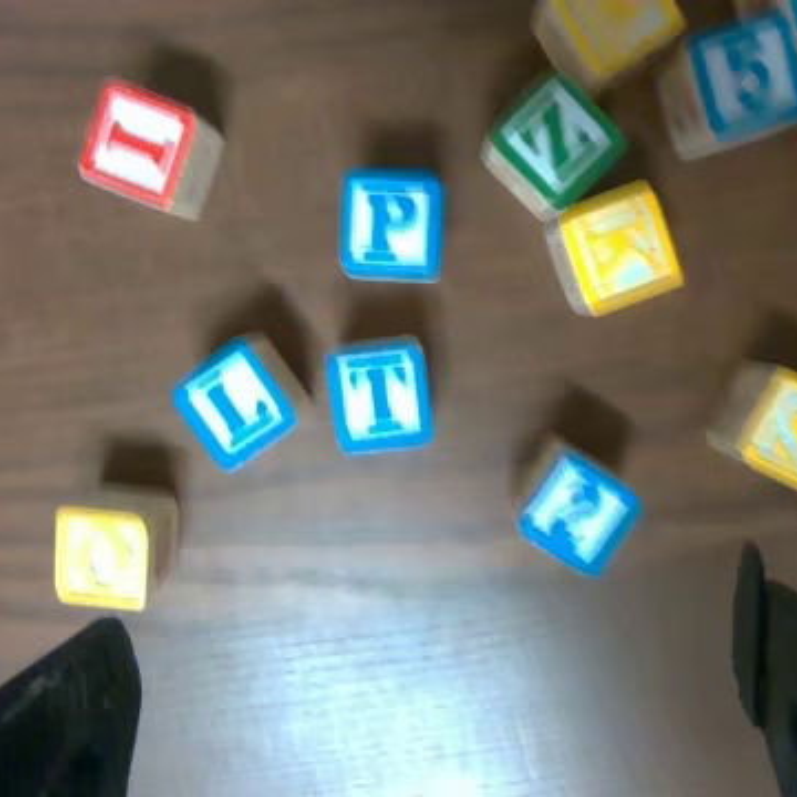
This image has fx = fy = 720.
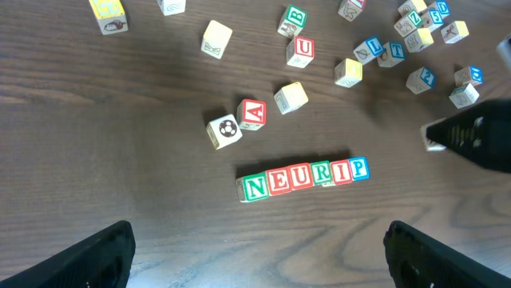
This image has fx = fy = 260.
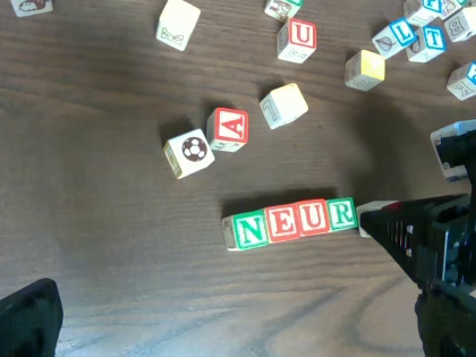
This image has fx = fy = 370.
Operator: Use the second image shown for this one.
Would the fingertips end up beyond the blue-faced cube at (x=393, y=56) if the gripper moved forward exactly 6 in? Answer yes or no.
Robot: no
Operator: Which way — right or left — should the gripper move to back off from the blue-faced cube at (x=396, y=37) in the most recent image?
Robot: left
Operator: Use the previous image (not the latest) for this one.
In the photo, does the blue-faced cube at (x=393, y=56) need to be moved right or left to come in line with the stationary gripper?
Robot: left
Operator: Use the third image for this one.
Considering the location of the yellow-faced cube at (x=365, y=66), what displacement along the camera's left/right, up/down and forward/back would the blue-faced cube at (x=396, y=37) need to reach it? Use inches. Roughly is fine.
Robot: 2 in left / 2 in down / 1 in back
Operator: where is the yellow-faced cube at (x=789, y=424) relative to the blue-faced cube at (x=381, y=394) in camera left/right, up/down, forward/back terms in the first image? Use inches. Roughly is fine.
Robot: 5 in right / 0 in down / 0 in back
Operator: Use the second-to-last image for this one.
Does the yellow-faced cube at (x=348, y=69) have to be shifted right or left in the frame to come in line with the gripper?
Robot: left
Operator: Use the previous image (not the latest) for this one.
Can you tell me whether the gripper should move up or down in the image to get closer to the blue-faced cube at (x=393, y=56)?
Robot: up
